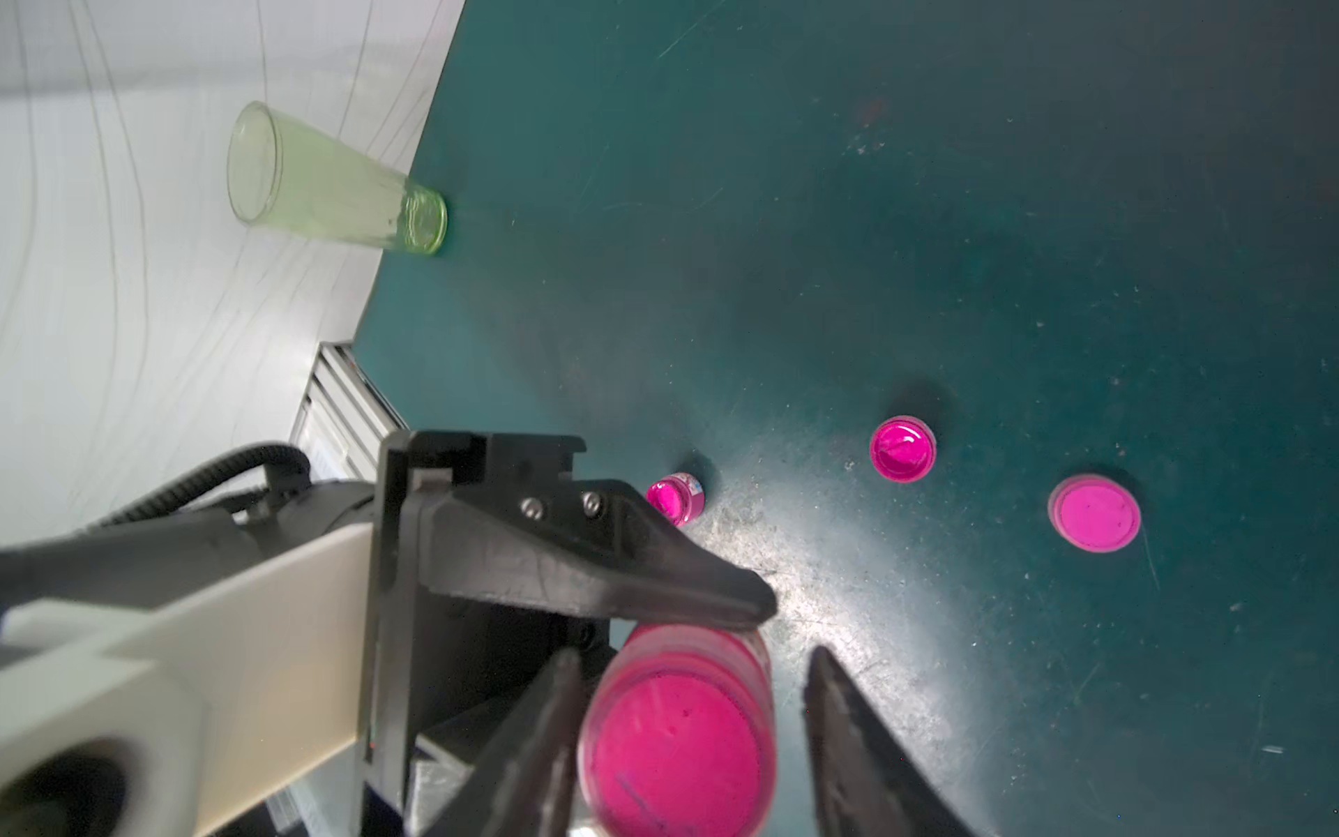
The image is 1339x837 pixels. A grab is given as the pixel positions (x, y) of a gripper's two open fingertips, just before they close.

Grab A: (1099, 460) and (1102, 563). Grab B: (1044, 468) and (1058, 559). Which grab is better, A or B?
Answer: A

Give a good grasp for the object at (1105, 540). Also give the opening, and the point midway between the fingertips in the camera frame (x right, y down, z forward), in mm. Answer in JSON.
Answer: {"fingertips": [[1050, 555], [1136, 464]], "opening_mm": 56, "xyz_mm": [202, 47, 232]}

